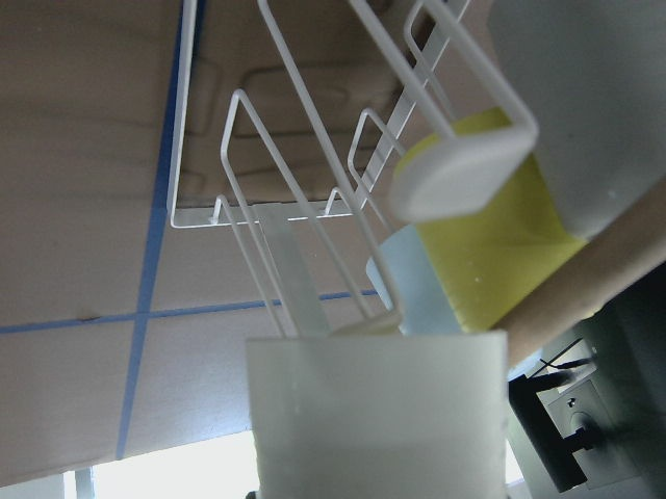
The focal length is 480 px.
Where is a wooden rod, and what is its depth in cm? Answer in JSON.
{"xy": [630, 246], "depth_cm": 10.4}
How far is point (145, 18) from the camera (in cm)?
20.0
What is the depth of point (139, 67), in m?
0.217
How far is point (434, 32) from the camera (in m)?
0.247
